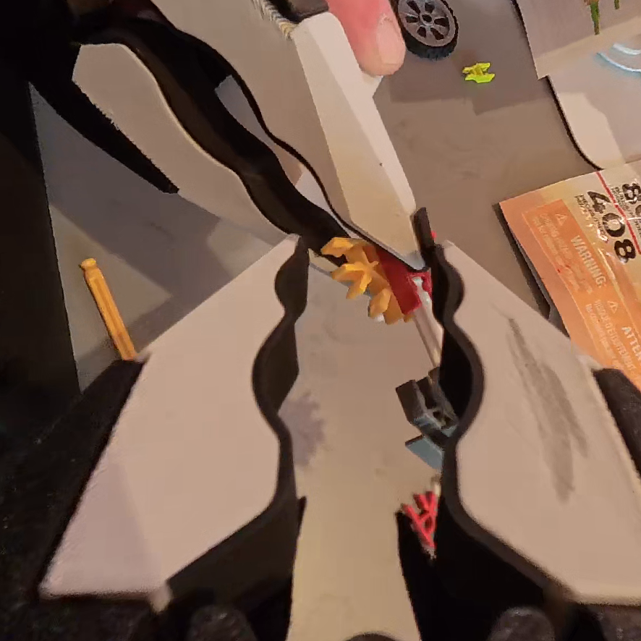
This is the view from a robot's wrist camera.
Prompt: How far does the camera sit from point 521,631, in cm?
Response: 5.7 cm

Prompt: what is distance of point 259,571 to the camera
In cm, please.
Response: 7.2 cm

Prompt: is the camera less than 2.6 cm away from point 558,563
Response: No

